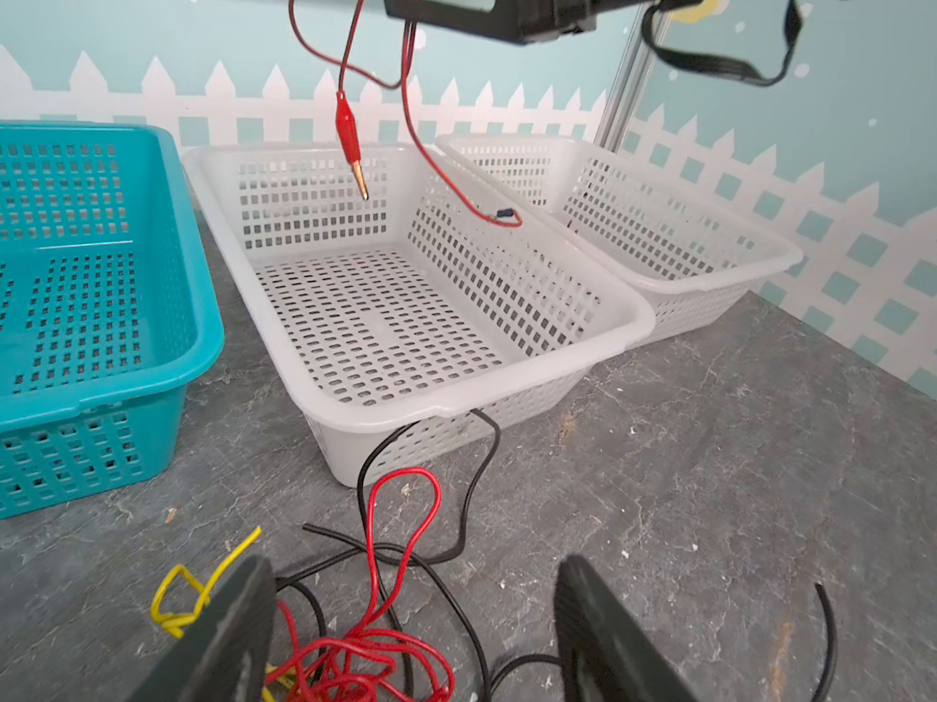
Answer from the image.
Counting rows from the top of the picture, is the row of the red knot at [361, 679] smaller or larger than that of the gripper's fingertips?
The row number is larger for the red knot at [361, 679].

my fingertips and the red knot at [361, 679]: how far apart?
It measures 5.0 in.

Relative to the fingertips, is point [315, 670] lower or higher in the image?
In the image, point [315, 670] appears lower than the fingertips.

